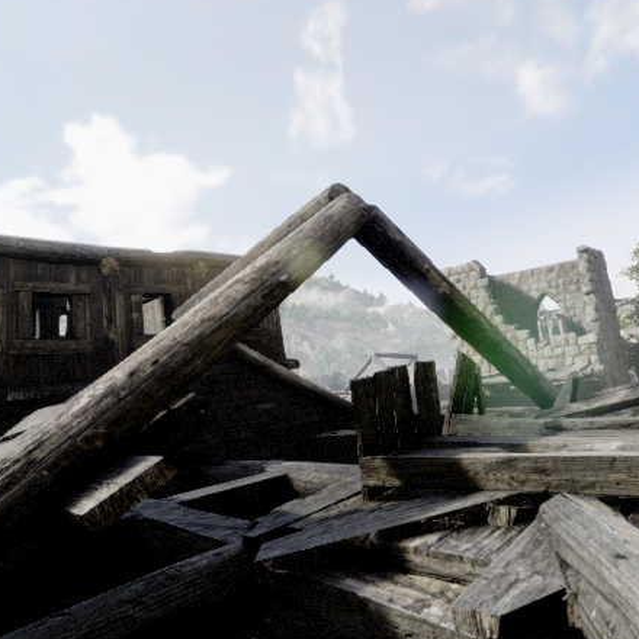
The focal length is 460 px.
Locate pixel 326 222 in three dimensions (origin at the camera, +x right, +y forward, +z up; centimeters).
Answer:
(8, 453, 97)

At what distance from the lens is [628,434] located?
2.97 m

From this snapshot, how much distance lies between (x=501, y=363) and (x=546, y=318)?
1319 inches

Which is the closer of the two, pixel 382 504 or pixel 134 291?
pixel 382 504

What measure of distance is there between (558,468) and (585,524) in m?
0.65

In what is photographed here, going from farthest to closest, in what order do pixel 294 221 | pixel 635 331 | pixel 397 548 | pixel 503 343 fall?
1. pixel 635 331
2. pixel 503 343
3. pixel 294 221
4. pixel 397 548

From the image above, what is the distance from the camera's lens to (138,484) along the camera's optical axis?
2.56 metres

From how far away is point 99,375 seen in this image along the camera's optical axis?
32.9 ft

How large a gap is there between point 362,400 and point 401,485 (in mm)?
675

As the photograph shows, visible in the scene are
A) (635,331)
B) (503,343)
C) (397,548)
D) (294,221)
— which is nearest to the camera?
(397,548)

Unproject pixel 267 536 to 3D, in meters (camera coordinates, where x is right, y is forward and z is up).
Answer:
(-0.33, 3.30, -1.45)

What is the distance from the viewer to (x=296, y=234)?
14.4ft

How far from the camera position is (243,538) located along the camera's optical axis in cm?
333

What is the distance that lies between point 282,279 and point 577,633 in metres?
2.95

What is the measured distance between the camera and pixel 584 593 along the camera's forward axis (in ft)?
5.58

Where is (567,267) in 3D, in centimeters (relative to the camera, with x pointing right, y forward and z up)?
(1273, 2277, 269)

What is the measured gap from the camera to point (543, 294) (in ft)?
77.4

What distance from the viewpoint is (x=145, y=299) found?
47.0ft

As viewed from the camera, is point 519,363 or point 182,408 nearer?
point 182,408

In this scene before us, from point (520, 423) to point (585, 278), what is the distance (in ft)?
57.6

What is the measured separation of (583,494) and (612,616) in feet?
3.99

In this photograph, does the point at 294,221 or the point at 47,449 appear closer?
the point at 47,449

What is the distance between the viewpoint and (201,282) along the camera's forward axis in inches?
469
